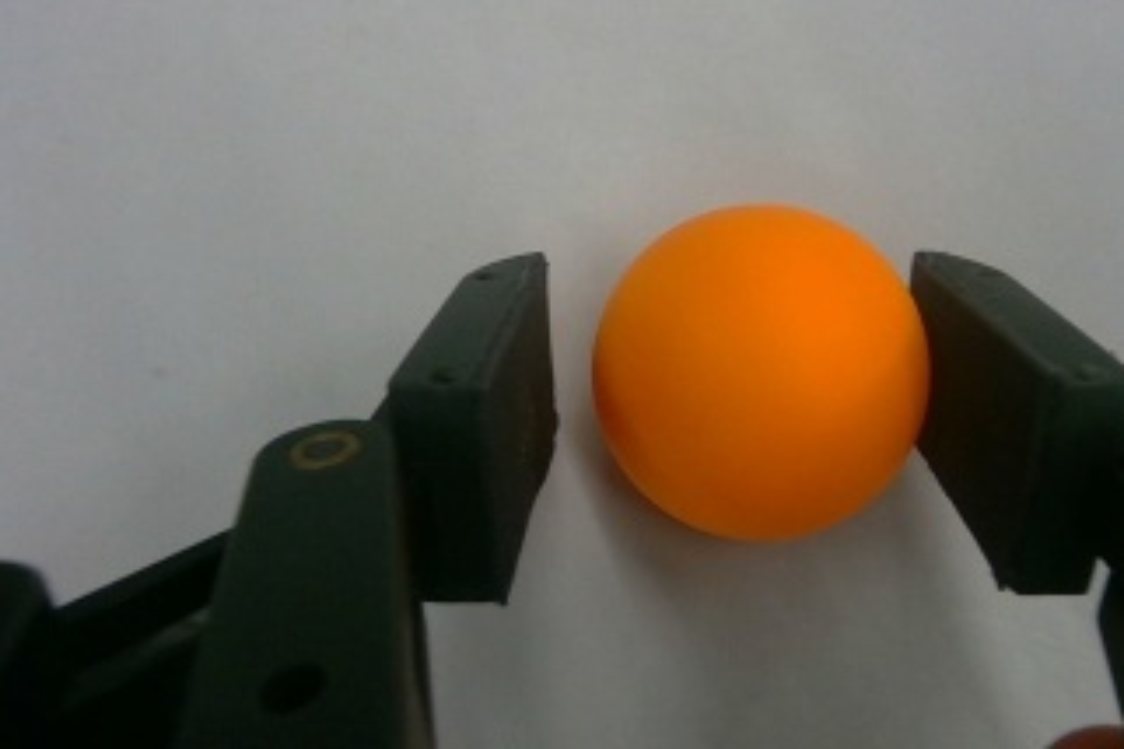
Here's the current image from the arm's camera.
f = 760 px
Question: How wide must the gripper open to fit around the smooth orange ball at (761, 348)?
Answer: Approx. 1.4 inches

